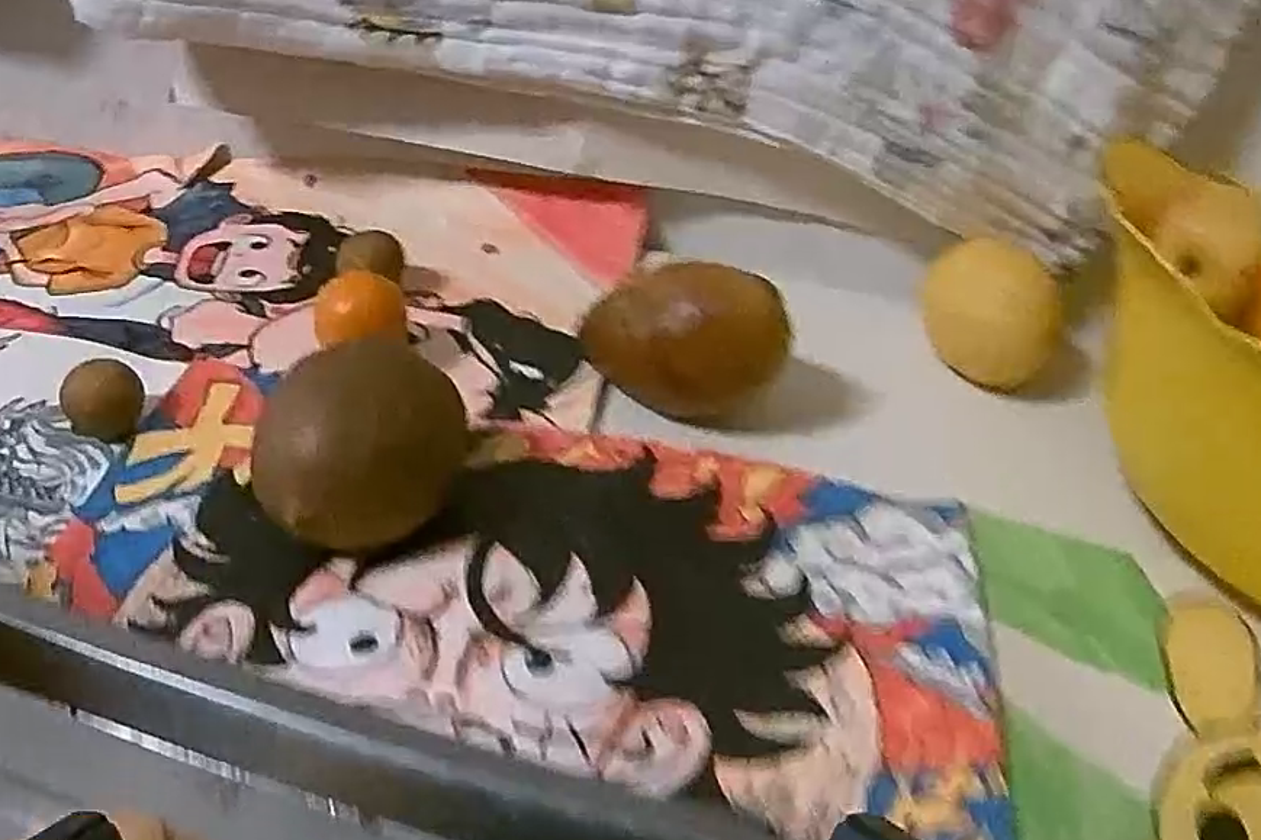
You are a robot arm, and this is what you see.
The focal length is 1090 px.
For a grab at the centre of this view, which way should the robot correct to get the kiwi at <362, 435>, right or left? Left
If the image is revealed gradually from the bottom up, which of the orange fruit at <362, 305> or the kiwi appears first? The kiwi
